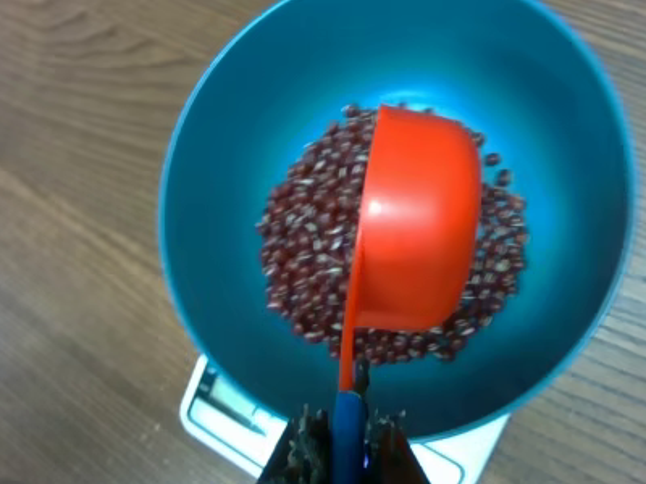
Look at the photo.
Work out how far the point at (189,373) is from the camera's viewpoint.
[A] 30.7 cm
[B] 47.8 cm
[A]
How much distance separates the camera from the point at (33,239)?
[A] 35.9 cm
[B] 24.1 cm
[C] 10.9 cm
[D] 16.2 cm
[A]
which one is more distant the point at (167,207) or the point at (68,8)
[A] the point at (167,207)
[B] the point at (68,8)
[B]
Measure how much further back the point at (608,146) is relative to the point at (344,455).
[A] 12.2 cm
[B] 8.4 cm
[B]
